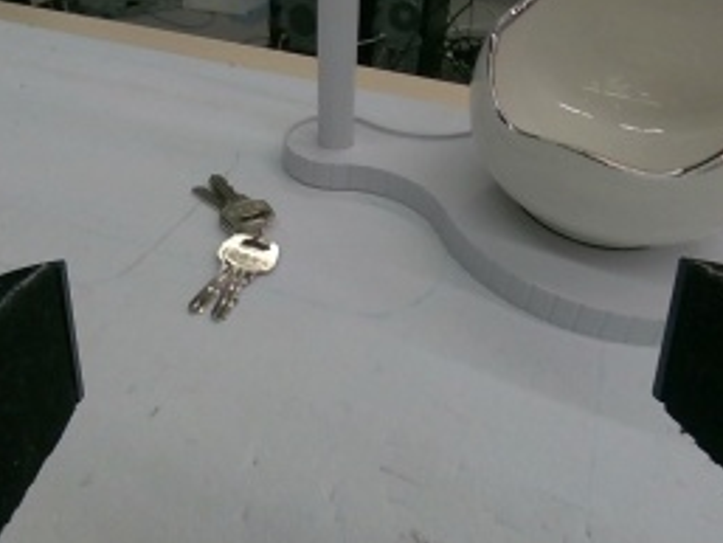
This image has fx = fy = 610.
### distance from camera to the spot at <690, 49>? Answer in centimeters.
Its depth is about 29.3 centimeters.

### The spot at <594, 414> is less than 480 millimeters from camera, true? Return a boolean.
True

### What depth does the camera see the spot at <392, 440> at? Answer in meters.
0.221 meters from the camera.

